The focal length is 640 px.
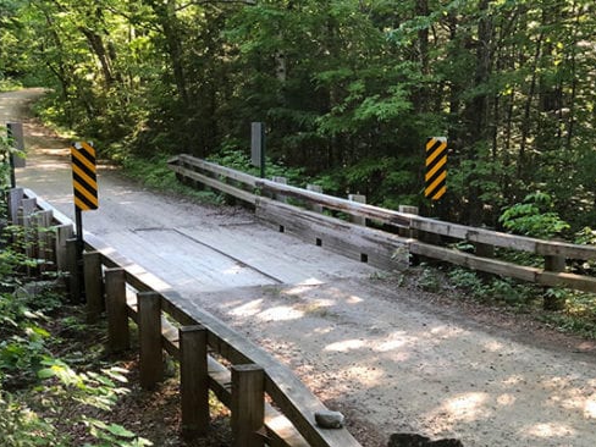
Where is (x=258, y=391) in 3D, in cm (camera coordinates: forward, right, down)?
(404, -25, 106)

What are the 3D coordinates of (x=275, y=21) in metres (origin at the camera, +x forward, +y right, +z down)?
(16.74, -0.58, -5.27)

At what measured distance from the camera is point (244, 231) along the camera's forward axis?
12913mm

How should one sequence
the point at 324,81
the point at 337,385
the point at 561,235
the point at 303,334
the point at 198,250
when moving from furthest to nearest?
the point at 324,81
the point at 561,235
the point at 198,250
the point at 303,334
the point at 337,385

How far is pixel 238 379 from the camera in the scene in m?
4.00

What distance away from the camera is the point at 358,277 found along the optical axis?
969cm

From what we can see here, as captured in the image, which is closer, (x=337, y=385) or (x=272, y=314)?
(x=337, y=385)

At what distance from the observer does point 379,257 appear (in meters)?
10.3

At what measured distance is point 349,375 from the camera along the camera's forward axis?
611 centimetres

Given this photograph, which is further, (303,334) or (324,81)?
(324,81)

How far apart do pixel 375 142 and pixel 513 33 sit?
4.33 m

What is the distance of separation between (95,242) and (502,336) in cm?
529

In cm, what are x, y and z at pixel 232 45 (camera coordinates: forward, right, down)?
(2014, -204, -556)

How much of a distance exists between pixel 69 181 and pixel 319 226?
977 centimetres

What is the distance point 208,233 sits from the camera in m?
12.5

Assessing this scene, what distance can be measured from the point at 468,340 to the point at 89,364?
3.98 meters

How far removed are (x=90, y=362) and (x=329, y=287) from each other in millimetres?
3596

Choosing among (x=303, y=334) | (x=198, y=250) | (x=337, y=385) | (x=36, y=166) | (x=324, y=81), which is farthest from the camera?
(x=36, y=166)

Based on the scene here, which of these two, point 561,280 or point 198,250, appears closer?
point 561,280

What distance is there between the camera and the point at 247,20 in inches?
692

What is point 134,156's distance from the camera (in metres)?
22.4

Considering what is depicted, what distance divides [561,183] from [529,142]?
225 cm

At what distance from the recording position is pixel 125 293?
21.7 ft
